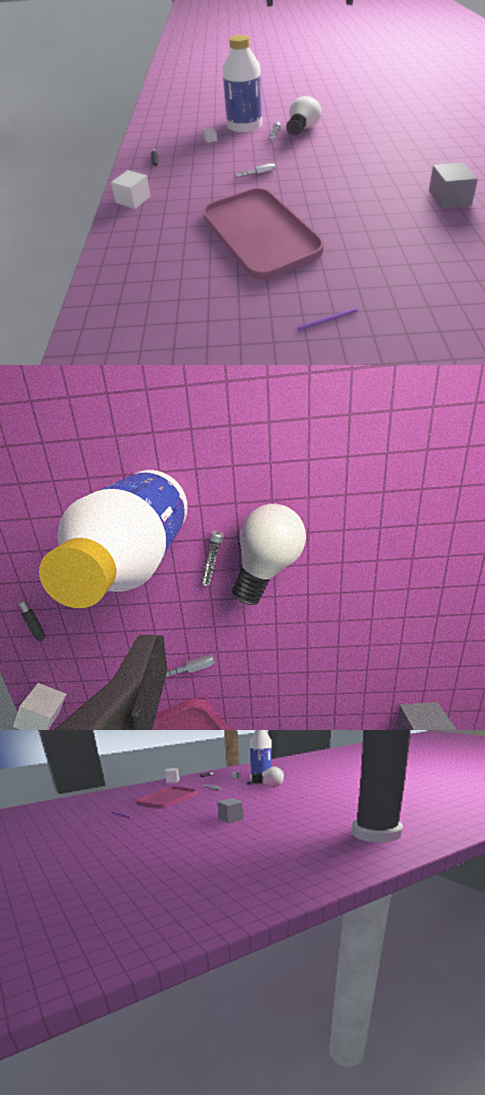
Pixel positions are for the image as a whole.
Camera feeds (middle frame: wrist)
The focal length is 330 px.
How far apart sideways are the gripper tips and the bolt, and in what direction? 1.9 inches left
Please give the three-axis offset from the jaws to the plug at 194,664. 2.7 inches left, then 6.2 inches down, then 7.0 inches forward
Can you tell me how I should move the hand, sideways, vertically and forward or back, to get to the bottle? 3.5 inches left, then 0.5 inches up, then 2.7 inches forward
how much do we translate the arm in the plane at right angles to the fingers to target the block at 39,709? 8.9 inches left, then 8.0 inches down
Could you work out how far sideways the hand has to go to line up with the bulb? 0.2 inches left
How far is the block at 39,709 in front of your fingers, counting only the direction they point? ~6.5 inches
